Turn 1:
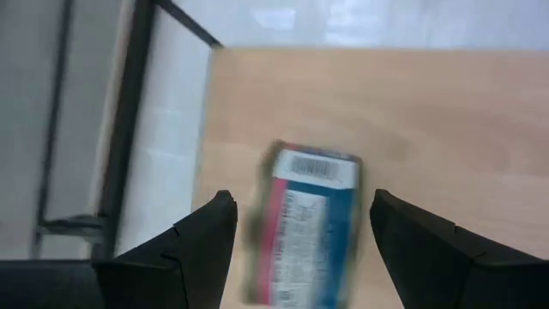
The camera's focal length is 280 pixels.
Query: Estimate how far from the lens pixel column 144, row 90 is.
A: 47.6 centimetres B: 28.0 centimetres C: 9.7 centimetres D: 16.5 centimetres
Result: B: 28.0 centimetres
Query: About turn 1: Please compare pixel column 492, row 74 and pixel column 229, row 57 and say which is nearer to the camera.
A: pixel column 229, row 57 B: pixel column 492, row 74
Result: B: pixel column 492, row 74
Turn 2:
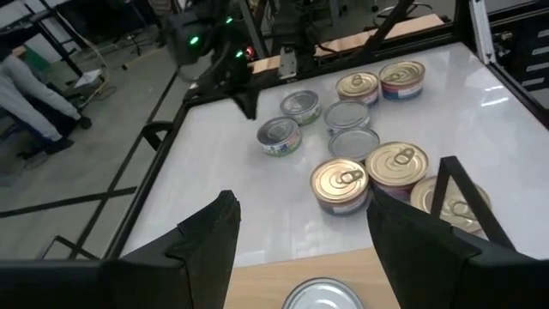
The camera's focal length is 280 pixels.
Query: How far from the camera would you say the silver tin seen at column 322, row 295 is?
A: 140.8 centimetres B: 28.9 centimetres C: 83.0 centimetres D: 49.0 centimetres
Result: B: 28.9 centimetres
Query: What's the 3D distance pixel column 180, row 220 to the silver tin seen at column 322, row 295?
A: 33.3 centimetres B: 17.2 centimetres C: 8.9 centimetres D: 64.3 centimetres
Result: A: 33.3 centimetres
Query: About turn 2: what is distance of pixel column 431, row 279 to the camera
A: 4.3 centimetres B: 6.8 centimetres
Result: B: 6.8 centimetres
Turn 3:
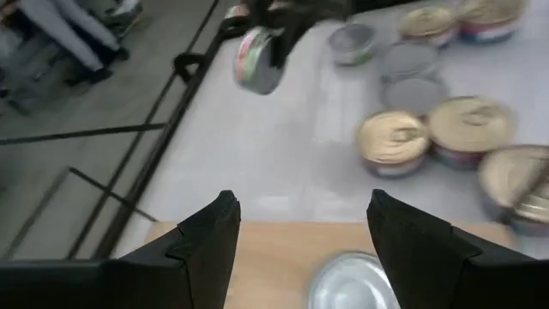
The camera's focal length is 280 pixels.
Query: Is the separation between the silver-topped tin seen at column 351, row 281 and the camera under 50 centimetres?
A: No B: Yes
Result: B: Yes
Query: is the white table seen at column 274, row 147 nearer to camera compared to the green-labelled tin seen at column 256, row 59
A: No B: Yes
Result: A: No
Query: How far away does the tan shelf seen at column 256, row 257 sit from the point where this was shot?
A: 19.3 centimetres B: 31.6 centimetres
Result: B: 31.6 centimetres
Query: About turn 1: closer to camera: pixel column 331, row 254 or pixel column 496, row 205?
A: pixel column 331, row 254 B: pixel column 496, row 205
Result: A: pixel column 331, row 254
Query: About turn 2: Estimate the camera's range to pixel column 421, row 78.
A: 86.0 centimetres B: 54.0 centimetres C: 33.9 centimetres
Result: B: 54.0 centimetres
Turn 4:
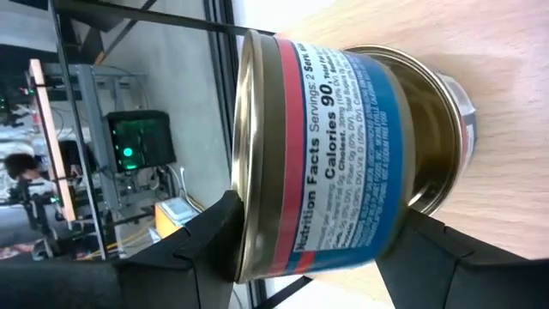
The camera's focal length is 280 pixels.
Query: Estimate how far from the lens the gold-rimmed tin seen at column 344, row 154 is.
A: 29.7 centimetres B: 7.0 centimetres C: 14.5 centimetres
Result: B: 7.0 centimetres
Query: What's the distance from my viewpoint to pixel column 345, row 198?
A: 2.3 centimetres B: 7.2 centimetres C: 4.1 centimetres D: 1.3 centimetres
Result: B: 7.2 centimetres
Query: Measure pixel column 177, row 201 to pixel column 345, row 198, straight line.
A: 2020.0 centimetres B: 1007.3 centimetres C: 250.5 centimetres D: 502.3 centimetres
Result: C: 250.5 centimetres
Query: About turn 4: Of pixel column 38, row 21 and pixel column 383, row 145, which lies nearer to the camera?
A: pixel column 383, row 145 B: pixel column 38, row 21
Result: A: pixel column 383, row 145
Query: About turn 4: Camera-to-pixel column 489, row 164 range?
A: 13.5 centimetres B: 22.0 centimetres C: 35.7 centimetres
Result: A: 13.5 centimetres
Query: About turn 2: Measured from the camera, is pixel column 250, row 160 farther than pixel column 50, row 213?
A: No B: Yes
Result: A: No
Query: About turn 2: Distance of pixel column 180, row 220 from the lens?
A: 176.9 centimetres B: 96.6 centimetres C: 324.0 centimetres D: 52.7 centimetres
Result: D: 52.7 centimetres
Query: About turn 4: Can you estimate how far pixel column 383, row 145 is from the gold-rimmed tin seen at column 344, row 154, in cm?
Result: 1.2 centimetres
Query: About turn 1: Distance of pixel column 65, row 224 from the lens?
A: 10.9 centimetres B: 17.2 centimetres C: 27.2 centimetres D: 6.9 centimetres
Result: C: 27.2 centimetres
